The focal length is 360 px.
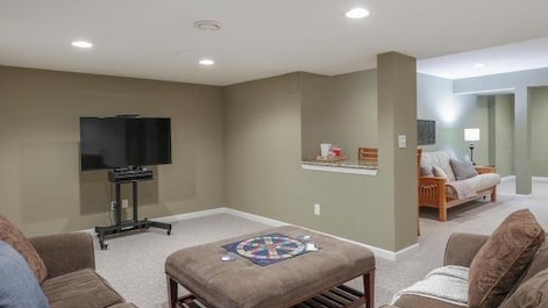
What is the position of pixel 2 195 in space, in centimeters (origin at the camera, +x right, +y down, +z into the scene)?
(-319, 48, 443)

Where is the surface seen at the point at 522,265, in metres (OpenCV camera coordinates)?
(1.08, 0.48, 1.57)

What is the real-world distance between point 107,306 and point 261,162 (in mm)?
3702

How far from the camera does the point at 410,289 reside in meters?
1.96

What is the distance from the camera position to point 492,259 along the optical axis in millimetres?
1628

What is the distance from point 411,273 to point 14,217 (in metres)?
4.52

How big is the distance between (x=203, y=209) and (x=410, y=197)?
134 inches

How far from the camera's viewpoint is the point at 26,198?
4565 millimetres

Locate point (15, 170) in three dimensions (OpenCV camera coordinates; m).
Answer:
(-3.10, 0.19, 4.51)

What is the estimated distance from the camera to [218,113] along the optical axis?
6.18 meters

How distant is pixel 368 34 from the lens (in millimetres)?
3009

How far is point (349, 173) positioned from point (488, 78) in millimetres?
4601

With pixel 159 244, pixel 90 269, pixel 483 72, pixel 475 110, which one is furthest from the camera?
pixel 475 110

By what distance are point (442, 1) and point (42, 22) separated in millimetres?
2806

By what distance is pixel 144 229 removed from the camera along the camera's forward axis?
514 centimetres

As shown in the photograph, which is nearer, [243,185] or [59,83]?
[59,83]

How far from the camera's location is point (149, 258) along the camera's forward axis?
13.2ft

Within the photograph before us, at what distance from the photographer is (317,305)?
2633 mm

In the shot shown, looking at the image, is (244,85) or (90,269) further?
(244,85)

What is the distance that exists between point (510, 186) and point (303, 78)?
6.17 meters

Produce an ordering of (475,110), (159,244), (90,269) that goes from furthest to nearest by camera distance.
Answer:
(475,110) > (159,244) > (90,269)

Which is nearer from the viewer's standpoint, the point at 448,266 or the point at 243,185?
the point at 448,266

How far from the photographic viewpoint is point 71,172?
484cm
